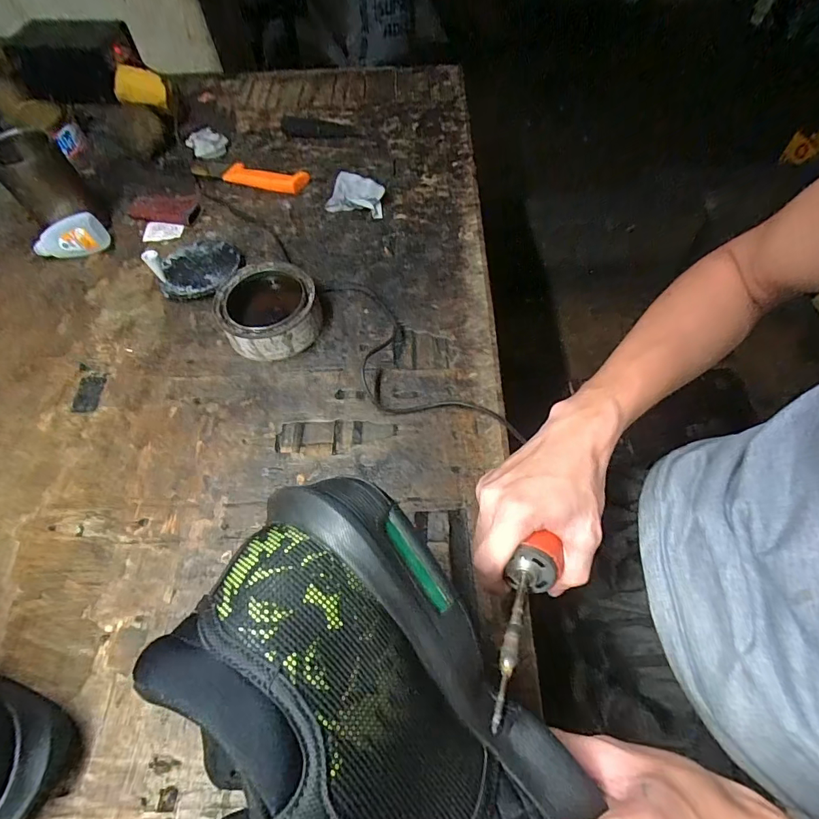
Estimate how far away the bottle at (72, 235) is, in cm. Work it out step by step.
Opposite edges: (33, 251), (107, 230)
Physical span ≈ 9.6 cm
Span in pixels = sqrt((107 - 33)^2 + (251 - 230)^2) = 77 px
Focal length ≈ 440 px
Depth = focal length * physical span / span in pixels = 440 * 9.6 / 77 = 54.9 cm
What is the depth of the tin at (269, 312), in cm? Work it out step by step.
Opposite edges: (215, 312), (323, 312)
Physical span ≈ 11.7 cm
Span in pixels = 323 - 215 = 108 px
Depth = focal length * physical span / span in pixels = 440 * 11.7 / 108 = 47.7 cm
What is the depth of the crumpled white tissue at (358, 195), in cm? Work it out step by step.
Opposite edges: (324, 206), (383, 214)
Physical span ≈ 7.8 cm
Span in pixels = sqrt((383 - 324)^2 + (214 - 206)^2) = 60 px
Depth = focal length * physical span / span in pixels = 440 * 7.8 / 60 = 57.2 cm
